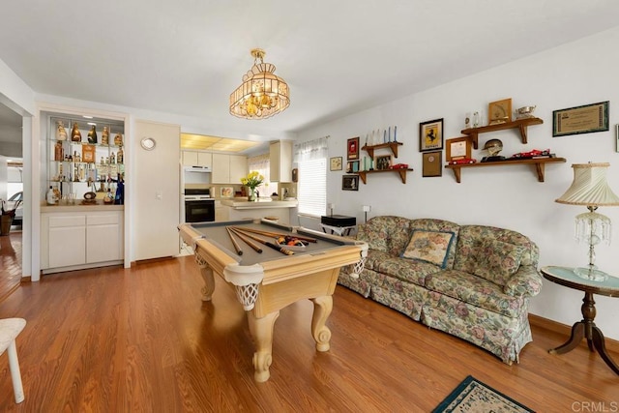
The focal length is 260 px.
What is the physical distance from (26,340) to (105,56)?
253 cm

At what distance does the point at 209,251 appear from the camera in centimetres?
170

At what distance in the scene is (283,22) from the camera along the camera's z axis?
1.95 meters

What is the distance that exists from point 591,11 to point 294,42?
84.3 inches

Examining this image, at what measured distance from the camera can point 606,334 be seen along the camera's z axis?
2092 mm

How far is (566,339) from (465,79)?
2648 millimetres

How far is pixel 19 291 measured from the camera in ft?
9.99

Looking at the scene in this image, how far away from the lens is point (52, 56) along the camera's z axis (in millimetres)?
2473

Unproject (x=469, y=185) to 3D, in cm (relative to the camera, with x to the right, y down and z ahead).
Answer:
(177, -23, 286)

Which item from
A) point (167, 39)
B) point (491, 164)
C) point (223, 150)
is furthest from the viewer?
point (223, 150)

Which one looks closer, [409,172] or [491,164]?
[491,164]

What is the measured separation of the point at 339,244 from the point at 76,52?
9.73 ft

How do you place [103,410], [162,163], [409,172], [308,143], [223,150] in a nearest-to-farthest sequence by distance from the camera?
[103,410] → [409,172] → [162,163] → [308,143] → [223,150]

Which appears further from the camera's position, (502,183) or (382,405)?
(502,183)

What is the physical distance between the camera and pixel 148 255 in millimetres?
4250

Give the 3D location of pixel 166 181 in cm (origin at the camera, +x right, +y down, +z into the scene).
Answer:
(-239, -42, 434)

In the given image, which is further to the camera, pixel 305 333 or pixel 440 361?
pixel 305 333

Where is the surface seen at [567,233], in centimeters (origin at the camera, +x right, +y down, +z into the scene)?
(224, 24, 226)

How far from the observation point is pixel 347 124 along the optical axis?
14.3 feet

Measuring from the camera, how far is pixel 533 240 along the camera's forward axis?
2.43 m

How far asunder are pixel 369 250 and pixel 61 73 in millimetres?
4035

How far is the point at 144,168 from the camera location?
13.6ft

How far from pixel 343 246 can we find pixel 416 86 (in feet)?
7.79
